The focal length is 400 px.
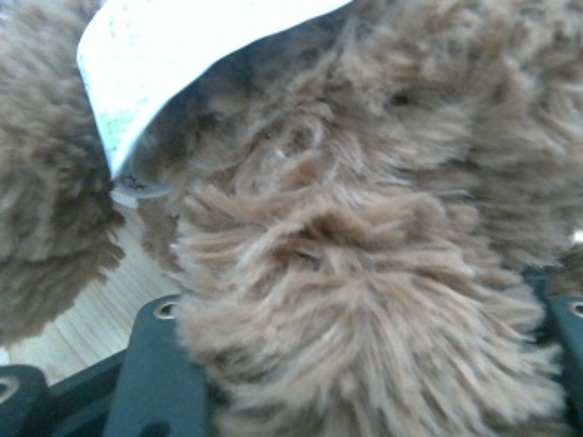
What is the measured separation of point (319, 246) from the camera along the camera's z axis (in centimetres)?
6.7

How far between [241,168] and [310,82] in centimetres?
2.0

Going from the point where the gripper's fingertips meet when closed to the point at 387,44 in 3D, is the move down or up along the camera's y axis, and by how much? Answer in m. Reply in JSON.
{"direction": "up", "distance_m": 0.036}

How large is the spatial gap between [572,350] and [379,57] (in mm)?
59

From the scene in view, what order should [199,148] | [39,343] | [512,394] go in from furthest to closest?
[39,343]
[199,148]
[512,394]

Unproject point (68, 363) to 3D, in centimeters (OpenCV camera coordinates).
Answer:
(-8.7, 5.6, 16.0)

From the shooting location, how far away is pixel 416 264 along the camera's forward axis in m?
0.06

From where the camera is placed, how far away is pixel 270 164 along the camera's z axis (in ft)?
0.24

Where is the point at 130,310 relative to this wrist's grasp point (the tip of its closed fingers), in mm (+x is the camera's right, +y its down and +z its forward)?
(-85, 32, 60)

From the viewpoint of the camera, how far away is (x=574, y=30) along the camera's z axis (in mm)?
62

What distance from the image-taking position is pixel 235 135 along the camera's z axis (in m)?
0.08

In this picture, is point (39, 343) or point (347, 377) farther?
point (39, 343)

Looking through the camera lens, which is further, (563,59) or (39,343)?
(39,343)

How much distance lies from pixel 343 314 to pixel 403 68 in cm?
4.3

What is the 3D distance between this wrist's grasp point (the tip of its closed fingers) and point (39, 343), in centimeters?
14.3

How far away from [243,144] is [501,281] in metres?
0.05

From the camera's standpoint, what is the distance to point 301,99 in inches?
2.83

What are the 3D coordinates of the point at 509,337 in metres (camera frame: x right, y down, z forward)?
(0.036, 0.020, 0.063)

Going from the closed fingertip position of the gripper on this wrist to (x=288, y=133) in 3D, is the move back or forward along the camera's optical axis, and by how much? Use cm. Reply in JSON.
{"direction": "back", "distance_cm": 3.9}

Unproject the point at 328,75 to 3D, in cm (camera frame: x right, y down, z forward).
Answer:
(0.7, -2.5, 7.0)

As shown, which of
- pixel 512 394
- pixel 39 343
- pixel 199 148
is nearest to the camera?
pixel 512 394

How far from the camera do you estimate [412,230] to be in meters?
0.07

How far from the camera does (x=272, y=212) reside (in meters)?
0.07

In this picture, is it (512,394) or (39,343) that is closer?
(512,394)

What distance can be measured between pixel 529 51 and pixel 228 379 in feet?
0.24

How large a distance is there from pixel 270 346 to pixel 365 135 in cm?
3.9

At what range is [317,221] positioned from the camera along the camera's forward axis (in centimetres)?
6.7
